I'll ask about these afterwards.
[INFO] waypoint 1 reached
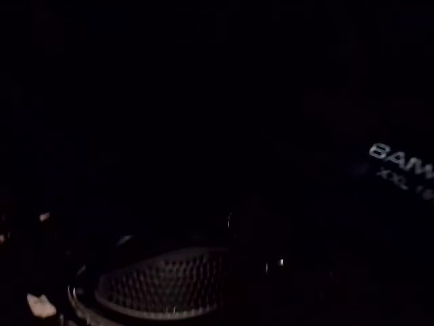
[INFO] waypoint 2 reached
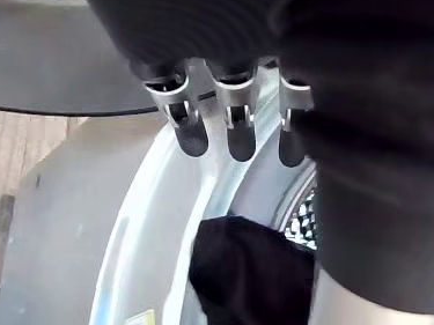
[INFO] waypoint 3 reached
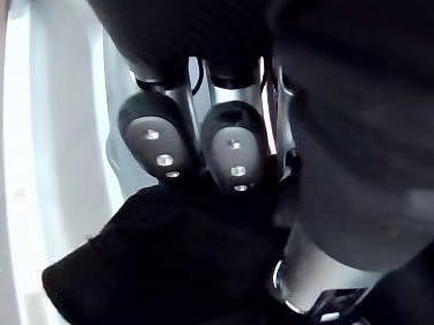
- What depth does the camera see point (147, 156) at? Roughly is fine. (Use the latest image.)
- Around 9 cm
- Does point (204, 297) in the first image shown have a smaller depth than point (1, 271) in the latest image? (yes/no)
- Yes
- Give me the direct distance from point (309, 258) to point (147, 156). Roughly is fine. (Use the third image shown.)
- Around 5 cm
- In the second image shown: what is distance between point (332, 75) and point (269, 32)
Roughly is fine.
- Around 2 cm
